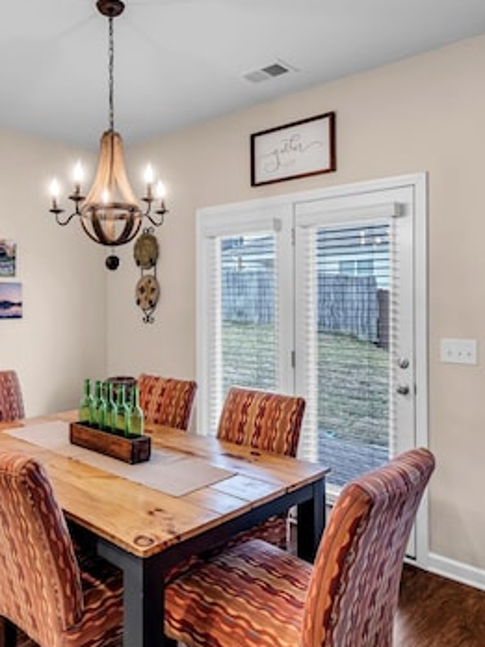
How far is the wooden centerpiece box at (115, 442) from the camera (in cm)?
236.7
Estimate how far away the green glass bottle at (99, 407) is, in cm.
256.8
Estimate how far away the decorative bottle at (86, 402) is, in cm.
262.7
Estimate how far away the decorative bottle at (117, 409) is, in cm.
247.9
